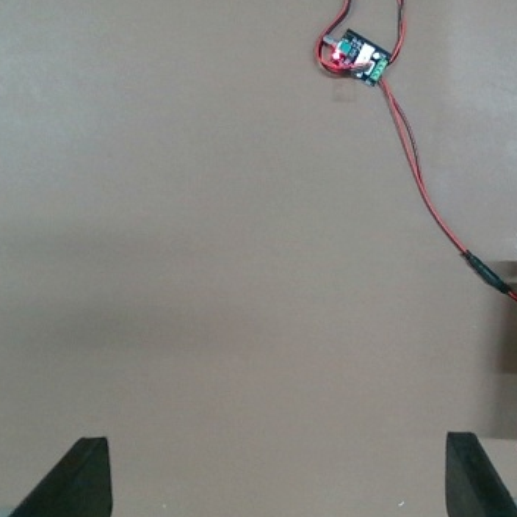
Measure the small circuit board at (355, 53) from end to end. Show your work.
Actual size ≈ 5.2 cm
Edges: (335, 41), (382, 71)
Size in the image = √((382 − 335)² + (71 − 41)²) = 56 px
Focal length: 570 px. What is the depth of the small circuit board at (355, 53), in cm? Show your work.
Distance = focal length × actual size ÷ size in the image = 570 × 5.2 ÷ 56 = 52.9 cm
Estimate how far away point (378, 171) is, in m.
0.558
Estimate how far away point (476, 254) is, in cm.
57.0
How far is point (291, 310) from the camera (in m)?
0.574
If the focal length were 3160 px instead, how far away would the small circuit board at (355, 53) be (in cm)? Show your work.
Distance = focal length × actual size ÷ size in the image = 3160 × 5.2 ÷ 56 = 293.4 cm
